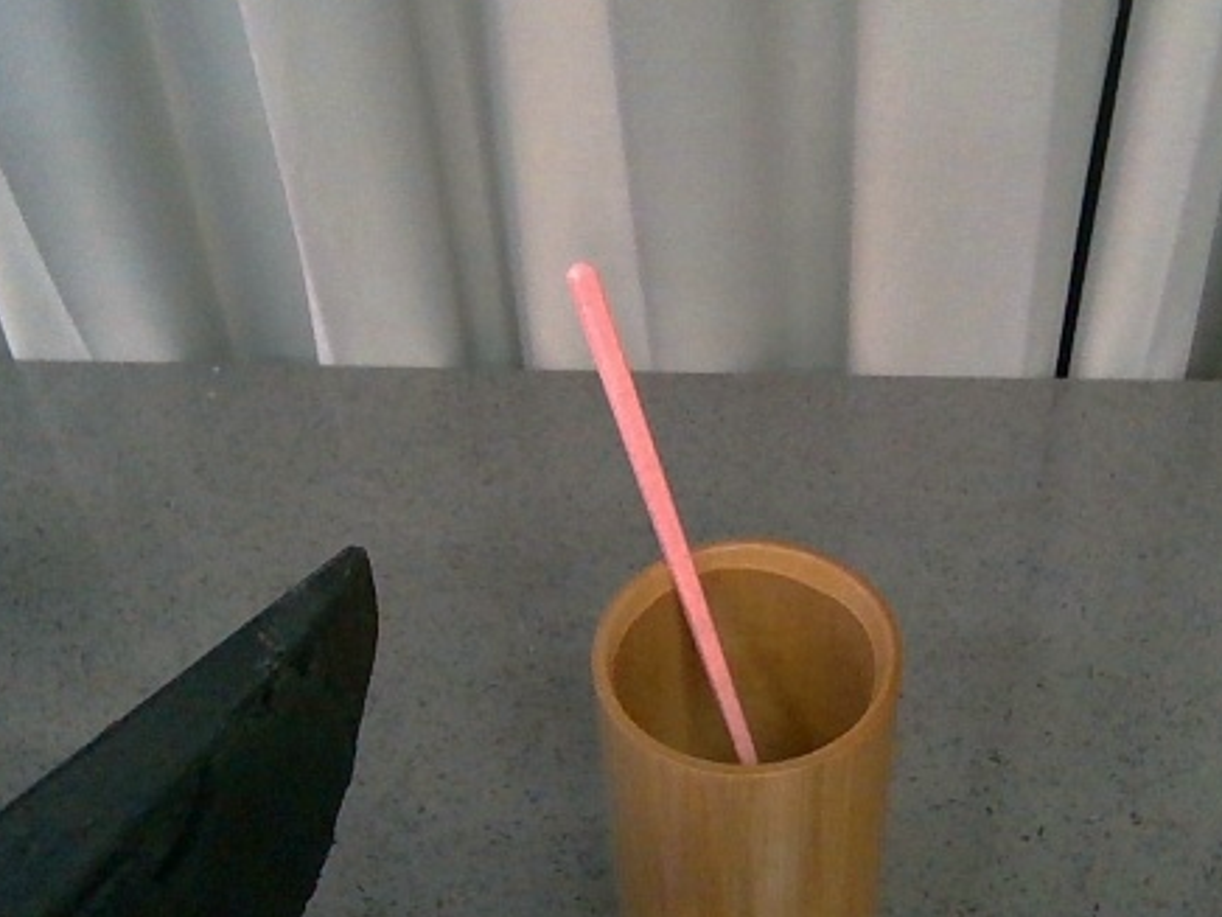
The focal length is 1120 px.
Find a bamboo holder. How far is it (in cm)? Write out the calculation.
Pixel: (749, 795)
Edges: (606, 765), (889, 765)
Size in the image = 889 - 606 = 283 px
Real size ≈ 7.2 cm
Depth = focal length · real size / size in the image = 1120 · 7.2 / 283 = 28.5 cm
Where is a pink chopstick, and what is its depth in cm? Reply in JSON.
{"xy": [657, 486], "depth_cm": 30.8}
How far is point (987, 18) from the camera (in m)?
0.535
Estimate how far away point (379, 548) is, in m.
0.527
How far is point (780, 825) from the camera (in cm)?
26.7
